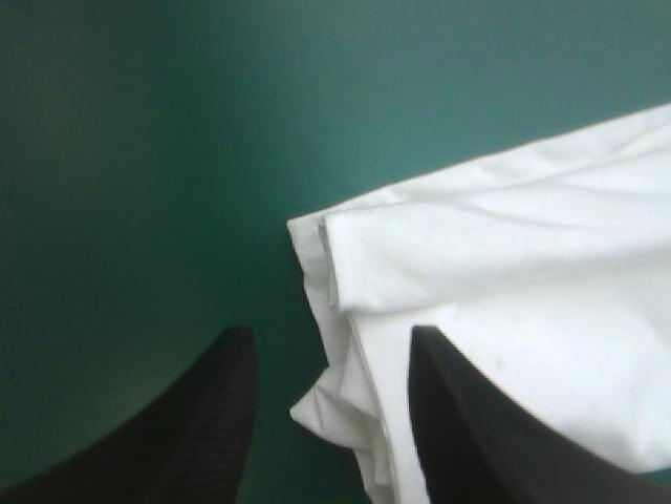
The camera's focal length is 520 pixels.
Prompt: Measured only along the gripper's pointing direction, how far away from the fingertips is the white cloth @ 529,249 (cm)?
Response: Approximately 10.3cm.

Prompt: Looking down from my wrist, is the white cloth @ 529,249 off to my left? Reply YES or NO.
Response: NO.

